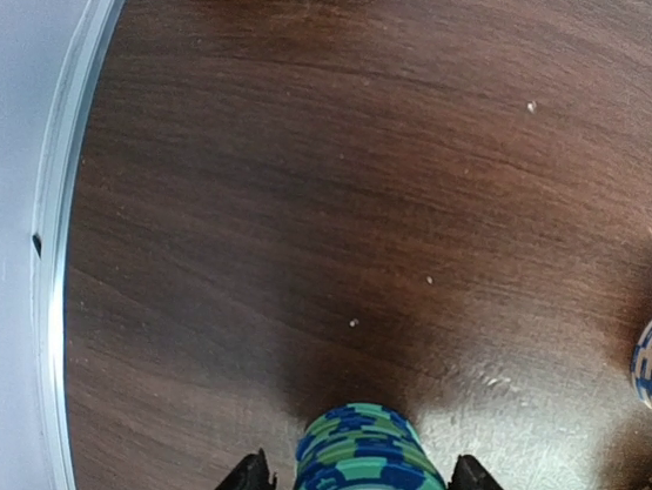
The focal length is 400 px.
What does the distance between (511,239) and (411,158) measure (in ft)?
0.12

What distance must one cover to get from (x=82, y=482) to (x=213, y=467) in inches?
3.20

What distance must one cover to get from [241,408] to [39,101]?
191 mm

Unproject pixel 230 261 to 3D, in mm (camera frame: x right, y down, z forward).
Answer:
(-30, 5, 121)

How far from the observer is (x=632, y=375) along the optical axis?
10.2 centimetres

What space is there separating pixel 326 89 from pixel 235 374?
0.09 m

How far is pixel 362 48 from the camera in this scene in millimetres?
112

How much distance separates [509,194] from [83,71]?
0.16 meters

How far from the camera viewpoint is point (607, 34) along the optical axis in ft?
0.32

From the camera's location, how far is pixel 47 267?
13.5cm

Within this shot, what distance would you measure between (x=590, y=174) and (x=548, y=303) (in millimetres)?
43

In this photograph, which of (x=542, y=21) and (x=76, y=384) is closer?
(x=542, y=21)

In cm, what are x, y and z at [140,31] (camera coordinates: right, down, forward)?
(-7.0, -8.0, 12.3)

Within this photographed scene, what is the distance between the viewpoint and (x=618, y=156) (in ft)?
0.33

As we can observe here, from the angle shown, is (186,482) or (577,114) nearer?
(577,114)

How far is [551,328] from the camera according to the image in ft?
0.35

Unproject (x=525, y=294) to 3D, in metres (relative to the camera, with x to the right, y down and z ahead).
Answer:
(0.060, 0.014, 0.108)

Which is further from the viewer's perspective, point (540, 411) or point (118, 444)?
point (118, 444)

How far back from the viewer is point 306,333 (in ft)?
0.39

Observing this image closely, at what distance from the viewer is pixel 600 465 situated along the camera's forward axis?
106 mm

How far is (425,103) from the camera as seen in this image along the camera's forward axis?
4.33 inches
